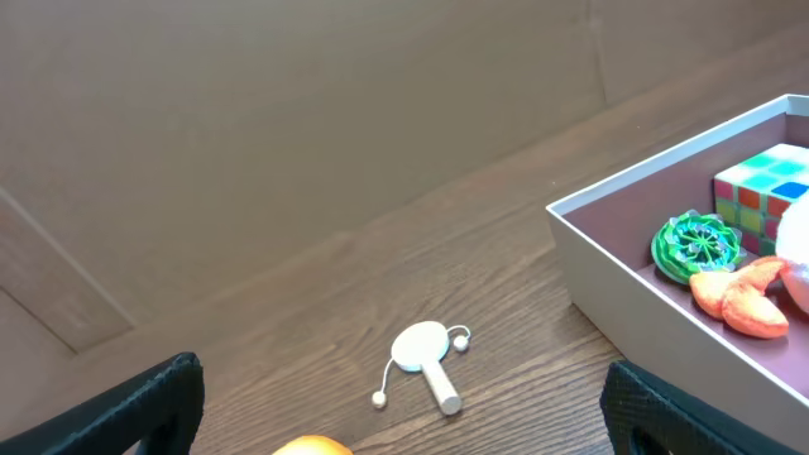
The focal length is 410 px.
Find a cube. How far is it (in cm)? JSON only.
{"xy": [756, 187], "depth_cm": 27.5}
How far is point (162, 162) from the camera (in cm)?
53.5
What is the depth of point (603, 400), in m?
0.10
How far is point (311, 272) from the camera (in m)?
0.55
